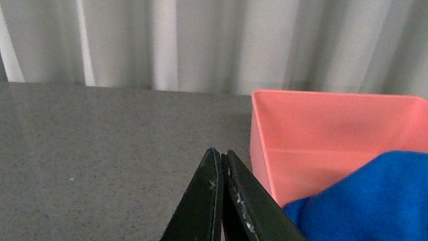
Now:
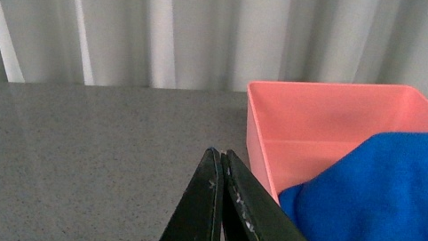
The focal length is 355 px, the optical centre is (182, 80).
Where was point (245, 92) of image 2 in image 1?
[249, 97]
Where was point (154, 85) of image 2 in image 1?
[157, 87]
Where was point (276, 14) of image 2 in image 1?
[283, 18]
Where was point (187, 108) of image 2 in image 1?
[190, 113]
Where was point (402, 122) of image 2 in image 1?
[411, 133]
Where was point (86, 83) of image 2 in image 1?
[87, 83]
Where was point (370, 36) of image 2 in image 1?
[380, 41]
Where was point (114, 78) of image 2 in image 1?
[115, 79]
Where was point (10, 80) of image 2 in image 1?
[9, 80]
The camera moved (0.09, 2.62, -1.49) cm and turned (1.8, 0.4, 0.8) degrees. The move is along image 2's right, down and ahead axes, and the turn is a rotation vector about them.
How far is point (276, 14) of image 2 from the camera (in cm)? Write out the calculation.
Same point in image 1: (283, 18)
Lens distortion: small
Corrected for the turn = (283, 18) rotated by (-1.8, -0.4, -0.8) degrees = (279, 28)
Shift in y = 28 - 14 = 14 px
Pixels from centre = 28 - 80 = -52 px
Depth = (focal length * move down - pixels from centre * move ahead) / shift = (355 * 2.62 - (-52) * (-1.49)) / 14 = (930.1 - 77.48) / 14 = 852.62 / 14 = 60.9 cm
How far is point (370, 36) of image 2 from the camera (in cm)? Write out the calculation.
Same point in image 1: (380, 41)
Lens distortion: small
Corrected for the turn = (380, 41) rotated by (-1.8, -0.4, -0.8) degrees = (376, 50)
Shift in y = 50 - 36 = 14 px
Pixels from centre = 50 - 80 = -30 px
Depth = (focal length * move down - pixels from centre * move ahead) / shift = (355 * 2.62 - (-30) * (-1.49)) / 14 = (930.1 - 44.7) / 14 = 885.4 / 14 = 63.2 cm
